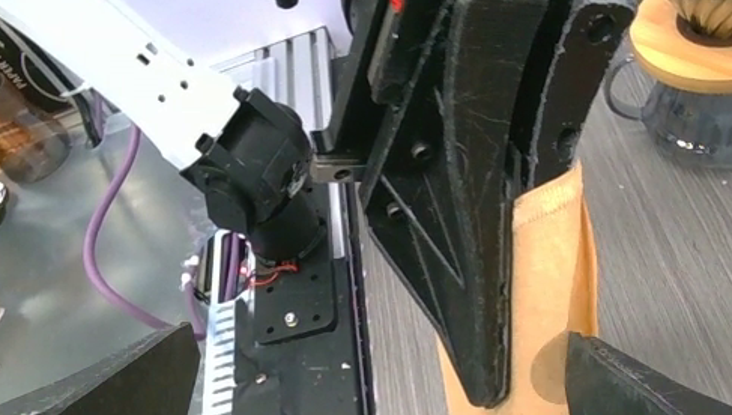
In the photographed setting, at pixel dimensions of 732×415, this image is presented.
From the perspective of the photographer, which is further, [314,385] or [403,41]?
[314,385]

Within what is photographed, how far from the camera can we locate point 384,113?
21.4cm

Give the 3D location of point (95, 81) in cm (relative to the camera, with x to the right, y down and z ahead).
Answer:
(-17.8, -8.2, 44.4)

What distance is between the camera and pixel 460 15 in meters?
0.160

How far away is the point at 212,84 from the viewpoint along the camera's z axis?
1.513 feet

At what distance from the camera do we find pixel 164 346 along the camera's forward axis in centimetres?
13.1

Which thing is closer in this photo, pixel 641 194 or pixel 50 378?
pixel 641 194

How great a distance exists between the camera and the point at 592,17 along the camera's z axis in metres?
0.169

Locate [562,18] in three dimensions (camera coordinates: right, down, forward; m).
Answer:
(0.051, -0.048, 0.170)

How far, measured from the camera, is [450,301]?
0.204 metres

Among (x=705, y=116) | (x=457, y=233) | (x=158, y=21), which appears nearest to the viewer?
(x=457, y=233)

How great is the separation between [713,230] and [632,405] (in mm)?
406

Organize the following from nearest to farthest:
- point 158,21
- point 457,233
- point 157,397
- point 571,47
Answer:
point 157,397, point 571,47, point 457,233, point 158,21

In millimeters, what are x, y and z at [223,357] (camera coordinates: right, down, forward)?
(-117, 123, 527)

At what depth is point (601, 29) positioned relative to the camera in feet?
0.573

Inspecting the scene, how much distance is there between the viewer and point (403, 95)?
0.193m

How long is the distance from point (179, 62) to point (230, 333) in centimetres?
22.0

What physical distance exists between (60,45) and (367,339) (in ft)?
0.959

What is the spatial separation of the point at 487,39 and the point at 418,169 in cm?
5.8

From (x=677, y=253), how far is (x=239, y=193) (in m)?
0.314

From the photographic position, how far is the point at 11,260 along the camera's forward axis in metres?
0.707

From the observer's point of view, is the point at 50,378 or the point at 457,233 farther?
the point at 50,378

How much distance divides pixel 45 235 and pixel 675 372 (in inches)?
25.05
